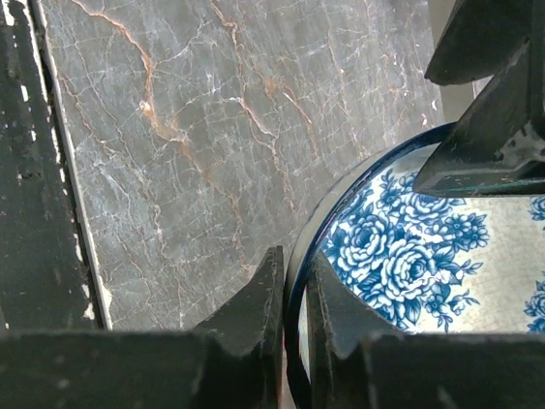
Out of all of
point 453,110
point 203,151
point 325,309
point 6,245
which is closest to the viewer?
point 325,309

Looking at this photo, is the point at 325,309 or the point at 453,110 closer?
the point at 325,309

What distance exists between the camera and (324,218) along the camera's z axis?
12.1 cm

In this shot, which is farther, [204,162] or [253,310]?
[204,162]

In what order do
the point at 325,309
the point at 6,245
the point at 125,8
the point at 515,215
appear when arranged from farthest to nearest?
1. the point at 125,8
2. the point at 6,245
3. the point at 515,215
4. the point at 325,309

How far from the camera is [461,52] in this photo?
14.1 cm

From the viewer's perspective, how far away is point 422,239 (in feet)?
0.56

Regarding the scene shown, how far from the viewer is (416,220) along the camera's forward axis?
165 millimetres

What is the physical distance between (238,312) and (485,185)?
8.4 cm

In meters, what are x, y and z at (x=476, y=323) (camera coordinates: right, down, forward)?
(0.086, 0.050, 0.170)

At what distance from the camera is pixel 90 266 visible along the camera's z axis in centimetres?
23.2

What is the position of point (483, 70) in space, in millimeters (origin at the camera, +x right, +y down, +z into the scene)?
(77, -49, 147)

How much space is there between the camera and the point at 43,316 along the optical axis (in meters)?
0.22

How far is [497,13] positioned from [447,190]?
5.6cm

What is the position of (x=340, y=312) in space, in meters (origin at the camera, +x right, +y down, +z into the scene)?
(0.014, 0.023, 0.086)

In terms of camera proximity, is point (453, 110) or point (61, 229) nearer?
point (61, 229)

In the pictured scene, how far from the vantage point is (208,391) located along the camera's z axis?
0.03 metres

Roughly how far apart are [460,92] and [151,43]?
0.35 metres

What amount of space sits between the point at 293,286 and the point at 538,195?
0.08 meters

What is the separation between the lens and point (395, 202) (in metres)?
0.16

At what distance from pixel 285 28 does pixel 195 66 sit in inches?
3.20

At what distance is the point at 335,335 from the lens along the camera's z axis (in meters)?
0.07

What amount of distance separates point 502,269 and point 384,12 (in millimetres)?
287
